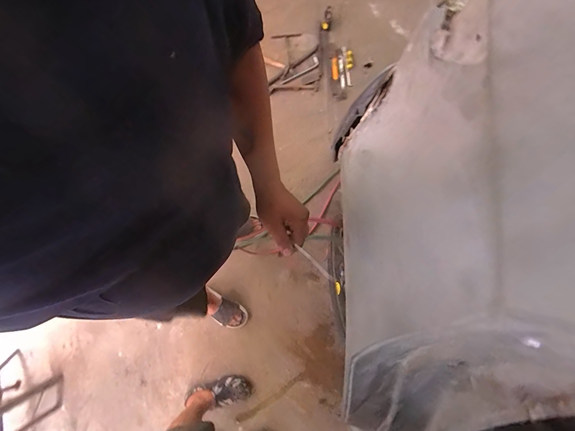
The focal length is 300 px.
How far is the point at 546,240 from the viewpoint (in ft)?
1.053

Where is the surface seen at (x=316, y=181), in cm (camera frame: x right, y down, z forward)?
(15.3, -17.9, 154.0)

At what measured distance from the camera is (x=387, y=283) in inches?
22.62

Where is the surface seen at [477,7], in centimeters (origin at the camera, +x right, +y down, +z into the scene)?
(29.0, -31.7, 45.1)

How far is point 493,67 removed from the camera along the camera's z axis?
39.4 centimetres

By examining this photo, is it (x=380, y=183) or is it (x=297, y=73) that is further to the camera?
(x=297, y=73)

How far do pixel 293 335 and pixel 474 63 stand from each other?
1229mm

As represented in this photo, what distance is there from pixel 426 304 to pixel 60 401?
5.106ft

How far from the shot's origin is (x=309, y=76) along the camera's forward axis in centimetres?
163.0

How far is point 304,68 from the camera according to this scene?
162.2cm

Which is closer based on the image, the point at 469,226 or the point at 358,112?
the point at 469,226

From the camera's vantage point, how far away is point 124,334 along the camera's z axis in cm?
135.4

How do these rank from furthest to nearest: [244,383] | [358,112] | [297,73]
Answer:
[297,73]
[244,383]
[358,112]

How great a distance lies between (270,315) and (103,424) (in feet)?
2.741

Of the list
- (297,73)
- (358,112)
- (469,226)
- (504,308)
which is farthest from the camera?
(297,73)

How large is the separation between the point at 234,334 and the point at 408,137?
3.791 feet

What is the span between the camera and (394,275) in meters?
0.559

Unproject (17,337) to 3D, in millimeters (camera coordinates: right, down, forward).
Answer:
(-1266, 570, 1385)

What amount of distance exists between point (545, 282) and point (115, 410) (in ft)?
5.304

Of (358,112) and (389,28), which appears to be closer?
(358,112)

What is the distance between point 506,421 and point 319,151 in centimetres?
133.6

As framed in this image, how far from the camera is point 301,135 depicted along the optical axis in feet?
5.353

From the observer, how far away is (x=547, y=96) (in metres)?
0.330
